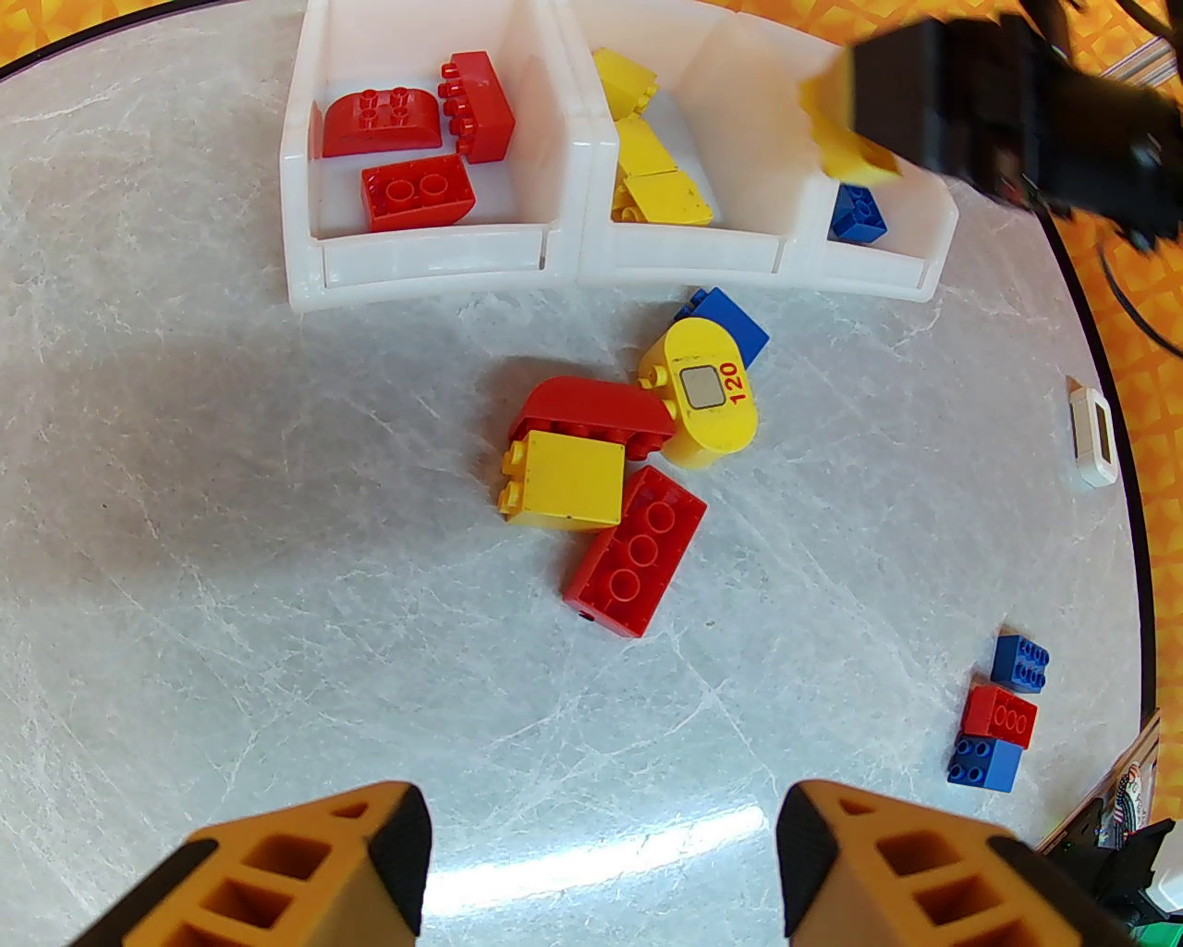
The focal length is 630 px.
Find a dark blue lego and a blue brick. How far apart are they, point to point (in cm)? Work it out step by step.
Dark blue lego: pixel (716, 307), depth: about 29.2 cm
Blue brick: pixel (983, 761), depth: about 28.5 cm
Difference in the image plane: about 30.6 cm
Depth difference = 29.2 - 28.5 = 0.7 cm
Distance = sqrt(difference in the image plane^2 + depth difference^2) = sqrt(30.6^2 + 0.7^2) = 30.6 cm
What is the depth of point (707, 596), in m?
0.28
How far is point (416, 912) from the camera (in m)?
0.08
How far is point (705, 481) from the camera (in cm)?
28.8
